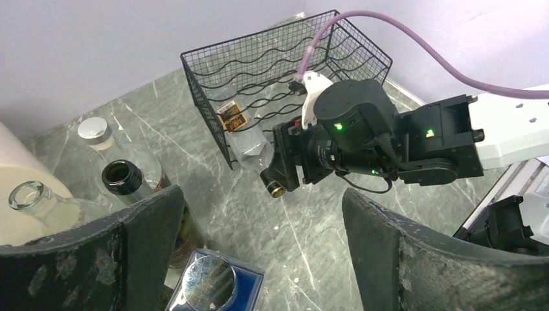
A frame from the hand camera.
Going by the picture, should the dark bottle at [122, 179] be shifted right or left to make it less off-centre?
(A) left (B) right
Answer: B
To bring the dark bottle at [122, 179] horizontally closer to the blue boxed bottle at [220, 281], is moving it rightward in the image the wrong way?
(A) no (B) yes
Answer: A
